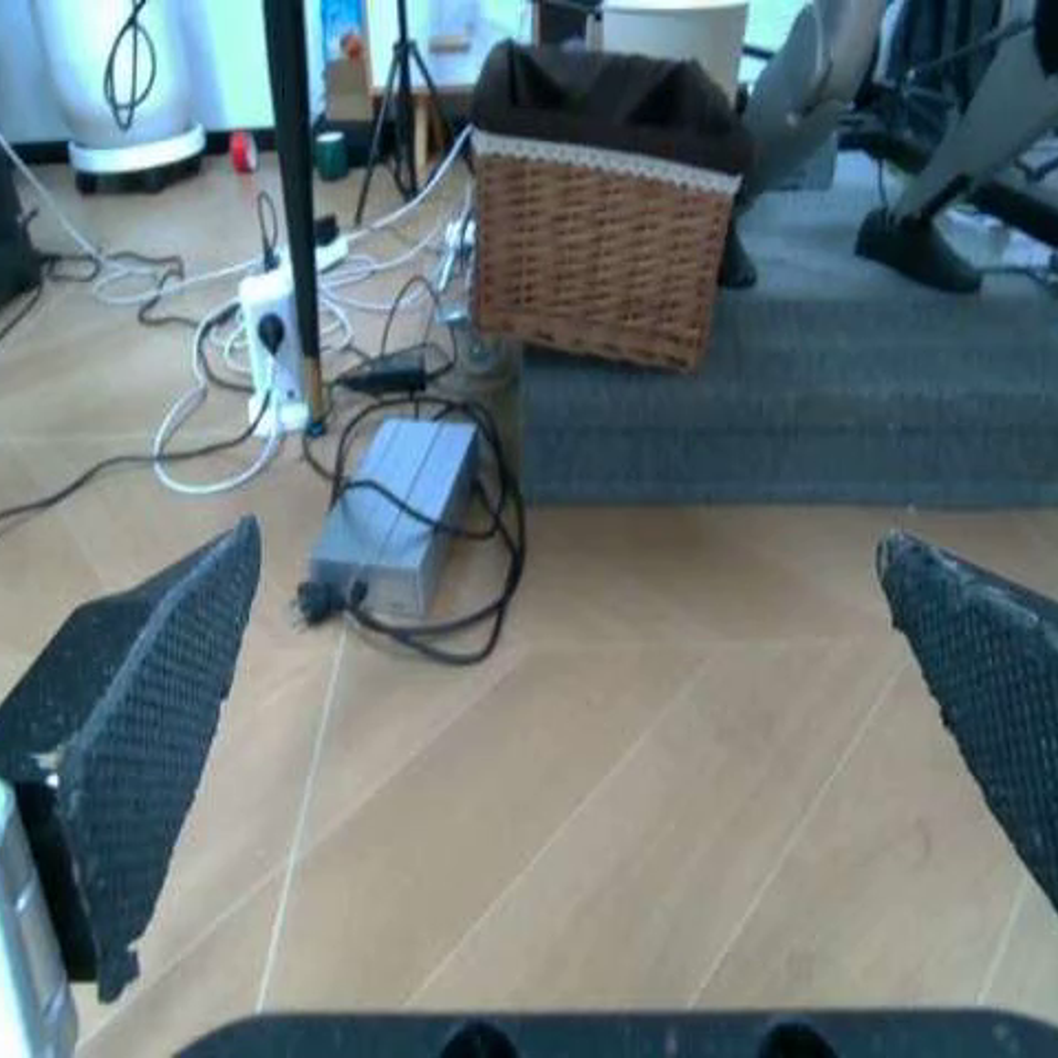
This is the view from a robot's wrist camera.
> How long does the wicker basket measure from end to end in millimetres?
287
